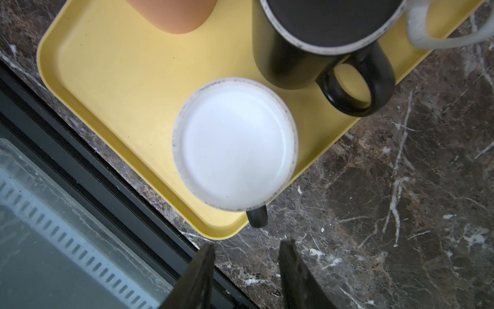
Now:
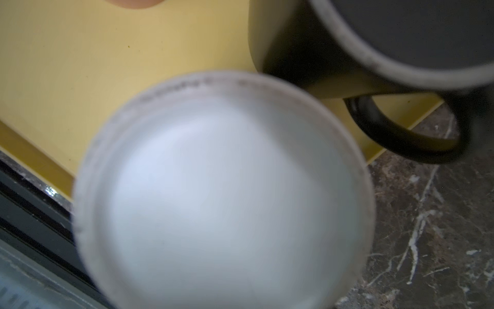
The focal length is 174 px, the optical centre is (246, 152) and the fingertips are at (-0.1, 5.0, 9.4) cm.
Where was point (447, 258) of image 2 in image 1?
[426, 222]
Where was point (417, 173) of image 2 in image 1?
[388, 145]
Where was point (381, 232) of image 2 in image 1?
[364, 196]
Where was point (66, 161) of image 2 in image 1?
[126, 138]
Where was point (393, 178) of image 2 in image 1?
[369, 149]
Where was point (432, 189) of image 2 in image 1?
[403, 158]
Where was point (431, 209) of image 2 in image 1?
[404, 176]
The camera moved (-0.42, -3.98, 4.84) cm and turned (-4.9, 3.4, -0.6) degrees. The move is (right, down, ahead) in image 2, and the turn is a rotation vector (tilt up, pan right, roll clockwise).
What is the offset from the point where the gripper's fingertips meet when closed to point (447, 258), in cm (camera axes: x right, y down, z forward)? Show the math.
In image 1: (426, 222)
Lens distortion: small
With the camera's turn undone = (426, 222) rotated by (4.9, -3.4, 0.6) degrees = (401, 204)
Disparity in y = 204 − 258 = -54 px
Pixels from centre = 204 − 152 = 52 px
Depth = (focal length × move down − pixels from centre × move ahead) / disparity = (174 × (-3.98) − 52 × 4.84) / (-54) = (-692.52 − 251.68) / (-54) = -944.2 / (-54) = 17.5 cm
Right of the camera ≈ 20.3 cm
Down from the camera ≈ 10.1 cm
Offset = (right, down, depth) − fingertips = (20.3, 10.1, 17.5) − (-0.1, 5.0, 9.4) = (20.4, 5.1, 8.1) cm
Would the fingertips close on that exact spot? no
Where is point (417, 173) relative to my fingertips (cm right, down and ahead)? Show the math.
In image 1: (388, 145)
Lens distortion: small
With the camera's turn undone = (388, 145) rotated by (4.9, -3.4, 0.6) degrees = (373, 132)
Disparity in x = 373 − 417 = -44 px
Pixels from centre = 373 − 246 = 127 px
Depth = (focal length × move right − pixels from centre × move ahead) / disparity = (174 × (-0.42) − 127 × 4.84) / (-44) = (-73.08 − 614.68) / (-44) = -687.76 / (-44) = 15.6 cm
Right of the camera = (x − centre x) × depth / focal length = (417 − 246) × 15.6 / 174 = 15.3 cm
Down from the camera = (y − centre y) × depth / focal length = (173 − 152) × 15.6 / 174 = 1.9 cm
Offset = (right, down, depth) − fingertips = (15.3, 1.9, 15.6) − (-0.1, 5.0, 9.4) = (15.4, -3.1, 6.2) cm
Would the fingertips close on that exact spot? no
